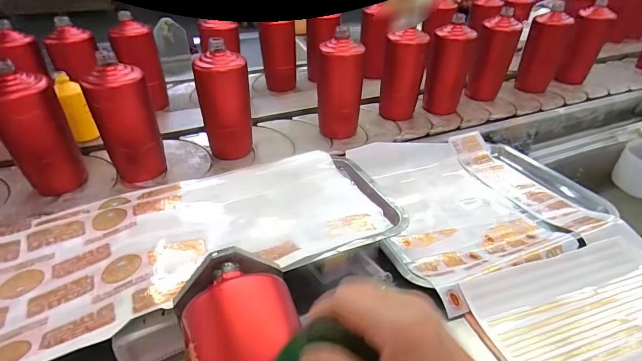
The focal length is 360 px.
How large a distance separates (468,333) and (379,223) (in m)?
0.154

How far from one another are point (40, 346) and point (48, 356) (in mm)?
14

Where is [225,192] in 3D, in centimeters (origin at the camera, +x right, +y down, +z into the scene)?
(-13.6, 1.7, 51.0)

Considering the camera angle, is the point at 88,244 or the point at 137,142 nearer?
the point at 88,244

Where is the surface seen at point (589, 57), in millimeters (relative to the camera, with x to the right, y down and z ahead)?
(654, -301, 879)

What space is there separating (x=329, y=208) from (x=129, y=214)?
0.854 ft

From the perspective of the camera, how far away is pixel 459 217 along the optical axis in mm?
542

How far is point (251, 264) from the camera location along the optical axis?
32.4 cm

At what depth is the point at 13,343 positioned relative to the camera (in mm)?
323

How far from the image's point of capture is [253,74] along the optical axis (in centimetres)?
97.0

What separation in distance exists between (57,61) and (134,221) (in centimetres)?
44.0

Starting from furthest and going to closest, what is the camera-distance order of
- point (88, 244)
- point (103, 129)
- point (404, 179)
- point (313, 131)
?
1. point (313, 131)
2. point (404, 179)
3. point (103, 129)
4. point (88, 244)

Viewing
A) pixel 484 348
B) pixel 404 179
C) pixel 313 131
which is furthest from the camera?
pixel 313 131

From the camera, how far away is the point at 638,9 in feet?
3.885

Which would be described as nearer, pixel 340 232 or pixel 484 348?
pixel 484 348

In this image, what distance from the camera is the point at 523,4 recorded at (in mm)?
1005

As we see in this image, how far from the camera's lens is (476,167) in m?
0.637

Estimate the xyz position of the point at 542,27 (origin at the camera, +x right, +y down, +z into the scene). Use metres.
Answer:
(0.498, -0.344, 0.810)

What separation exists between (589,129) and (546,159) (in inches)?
7.01

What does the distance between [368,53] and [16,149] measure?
2.457 feet

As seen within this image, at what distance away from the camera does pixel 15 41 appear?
2.131 ft

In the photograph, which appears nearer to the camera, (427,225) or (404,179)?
(427,225)

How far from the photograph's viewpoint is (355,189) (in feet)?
1.692
